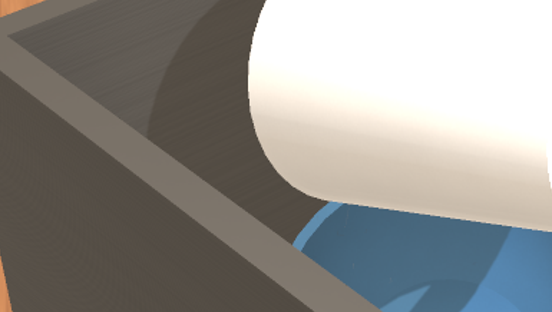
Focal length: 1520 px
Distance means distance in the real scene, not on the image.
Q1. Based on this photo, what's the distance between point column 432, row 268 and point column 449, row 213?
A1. About 7.7cm.

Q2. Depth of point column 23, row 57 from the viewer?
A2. About 37.7cm.

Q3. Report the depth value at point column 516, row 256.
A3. About 43.3cm.

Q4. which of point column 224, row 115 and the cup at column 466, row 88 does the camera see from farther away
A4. Point column 224, row 115.

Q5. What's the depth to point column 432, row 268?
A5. About 43.8cm.

